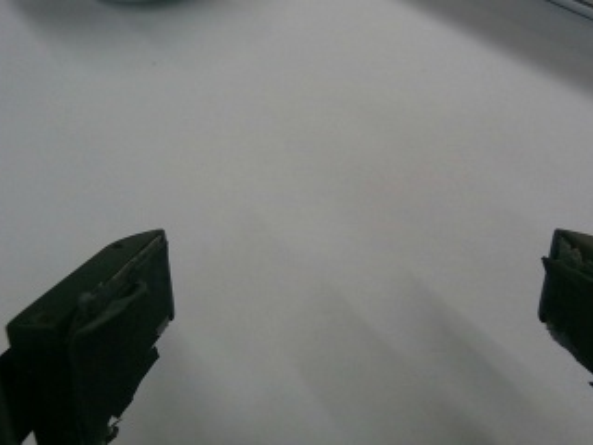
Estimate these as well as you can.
In the depth comparison of the spot at pixel 349,60 and the spot at pixel 384,325, the closer one is the spot at pixel 384,325.
Along the camera's viewing axis, the spot at pixel 67,69 is 0.22 m out.
Out of the spot at pixel 460,73 and the spot at pixel 197,419, the one further from the camera is the spot at pixel 460,73.
The distance from the spot at pixel 384,325 to the spot at pixel 460,73 is 0.12 m.
